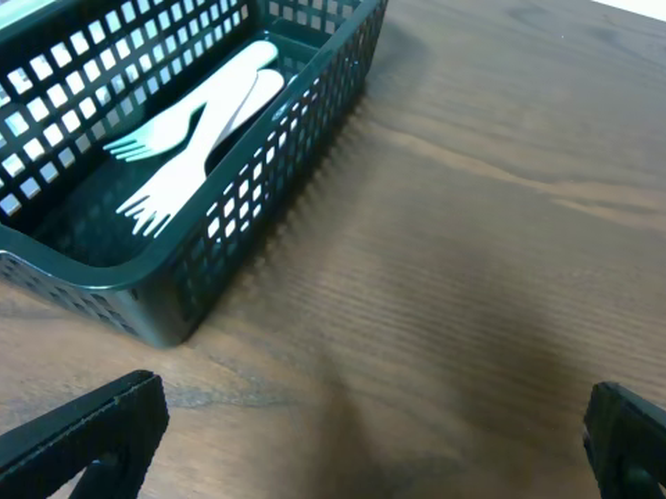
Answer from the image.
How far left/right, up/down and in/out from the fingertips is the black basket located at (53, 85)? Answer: left by 15.5 cm, then up by 5.3 cm, then forward by 15.5 cm
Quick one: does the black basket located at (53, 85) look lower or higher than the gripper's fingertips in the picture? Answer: higher
